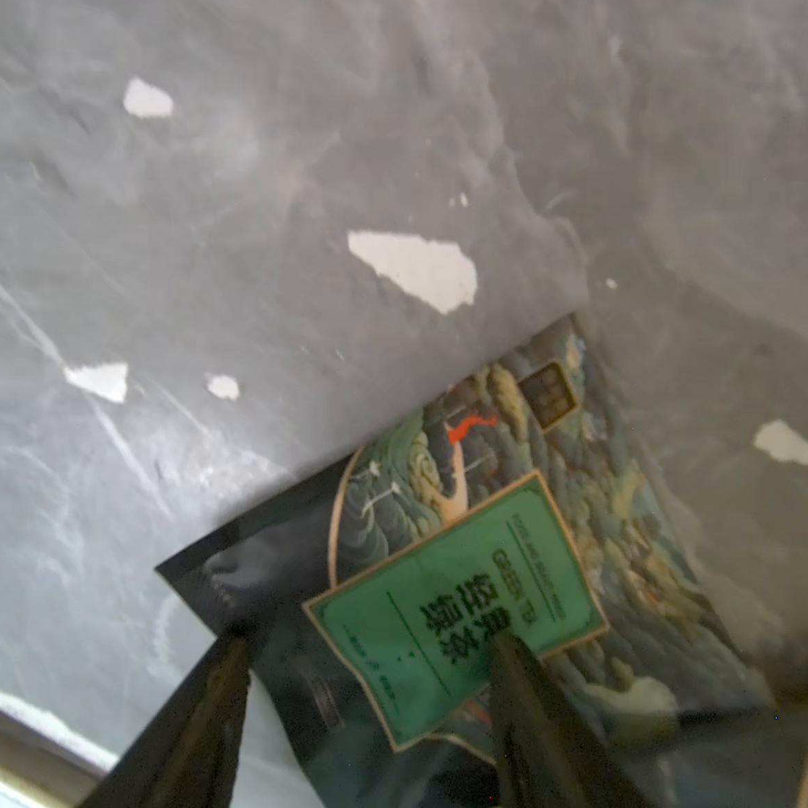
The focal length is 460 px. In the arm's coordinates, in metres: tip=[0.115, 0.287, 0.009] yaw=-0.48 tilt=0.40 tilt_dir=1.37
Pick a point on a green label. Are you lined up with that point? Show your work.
Green label: at (411, 620)
Going straight down, the gripper lands at: (361, 662)
Error right in the image ≈ 0.010 m
Error up in the image ≈ 0.010 m
Image right, in the arm's axes = (cos(yaw), sin(yaw)) = (cos(-0.48), sin(-0.48)) = (0.887, -0.462)
Image up, in the arm's axes = (-sin(yaw), cos(yaw)) = (0.462, 0.887)
Move = error right · image right + error up · image up = 0.010 · (0.887, -0.462) + 0.010 · (0.462, 0.887) = (0.013, 0.004) m
Goal = tip + move = (0.115, 0.287) + (0.013, 0.004) = (0.128, 0.291) m
Distance to move = √(0.013² + 0.004²) = 0.014 m
Lined up (within 0.02 m)? 0.014 < 0.02, so yes
